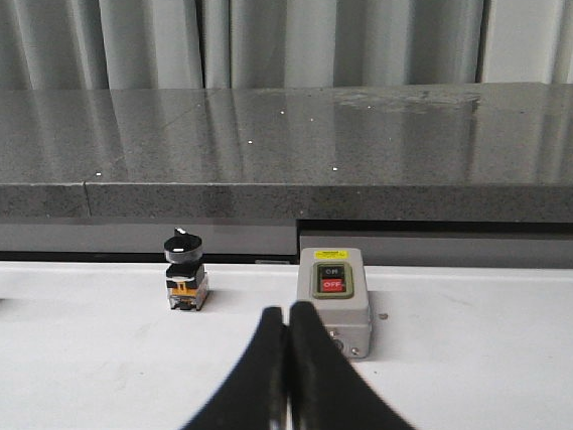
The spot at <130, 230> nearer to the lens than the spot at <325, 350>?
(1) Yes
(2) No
2
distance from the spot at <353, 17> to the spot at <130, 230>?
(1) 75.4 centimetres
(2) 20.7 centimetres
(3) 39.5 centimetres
1
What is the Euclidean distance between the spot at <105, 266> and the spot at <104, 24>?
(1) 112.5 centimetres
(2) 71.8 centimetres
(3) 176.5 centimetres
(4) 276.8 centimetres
2
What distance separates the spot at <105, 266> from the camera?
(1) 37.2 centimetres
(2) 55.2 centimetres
2
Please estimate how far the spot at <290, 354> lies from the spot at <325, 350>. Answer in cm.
0.6 centimetres
